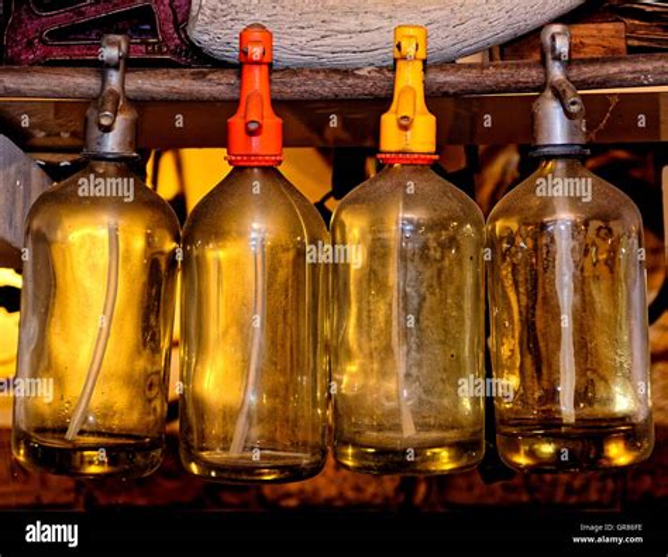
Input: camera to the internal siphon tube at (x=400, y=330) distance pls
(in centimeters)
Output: Somewhere near 113.8 cm.
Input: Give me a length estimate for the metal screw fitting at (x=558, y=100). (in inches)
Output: It measures roughly 3.4 in.
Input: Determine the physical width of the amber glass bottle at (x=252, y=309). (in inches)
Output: Around 3.8 in across.
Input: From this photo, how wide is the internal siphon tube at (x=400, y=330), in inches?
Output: 0.3 in, roughly.
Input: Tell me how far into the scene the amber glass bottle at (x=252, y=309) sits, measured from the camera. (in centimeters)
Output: The depth is 113.4 cm.
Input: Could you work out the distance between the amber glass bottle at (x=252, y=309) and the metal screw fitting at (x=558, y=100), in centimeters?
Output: About 25.0 cm.
